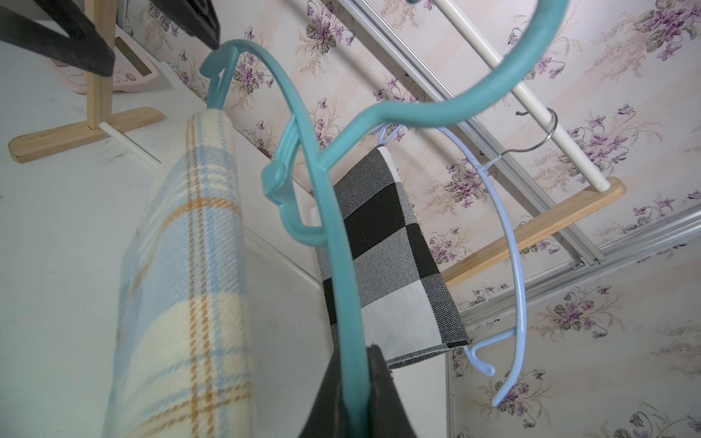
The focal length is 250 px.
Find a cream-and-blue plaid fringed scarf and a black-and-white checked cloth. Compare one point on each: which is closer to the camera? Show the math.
Cream-and-blue plaid fringed scarf: pixel (183, 361), depth ≈ 10.0 cm
Black-and-white checked cloth: pixel (412, 323), depth ≈ 31.6 cm
Comparison: 10.0 < 31.6
Answer: cream-and-blue plaid fringed scarf
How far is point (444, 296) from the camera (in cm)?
30.1
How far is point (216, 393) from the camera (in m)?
0.098
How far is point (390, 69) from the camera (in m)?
0.515
